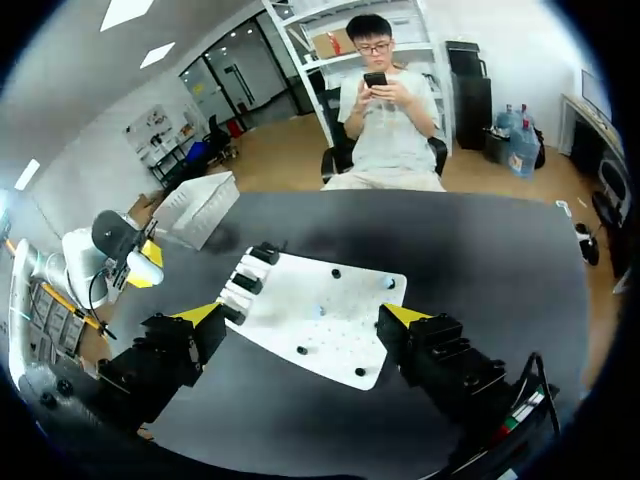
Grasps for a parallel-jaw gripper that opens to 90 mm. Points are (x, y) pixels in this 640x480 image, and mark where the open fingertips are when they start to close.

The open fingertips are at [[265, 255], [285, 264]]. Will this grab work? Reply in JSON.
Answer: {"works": false, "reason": "finger_hits_object"}

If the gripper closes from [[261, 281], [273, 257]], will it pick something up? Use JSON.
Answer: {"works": false, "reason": "finger_hits_object"}

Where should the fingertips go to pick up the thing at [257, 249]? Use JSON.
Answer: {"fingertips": [[260, 267], [273, 248]]}

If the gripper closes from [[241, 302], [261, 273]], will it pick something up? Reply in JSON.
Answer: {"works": true}

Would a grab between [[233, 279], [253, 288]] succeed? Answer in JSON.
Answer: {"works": false, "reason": "finger_hits_object"}

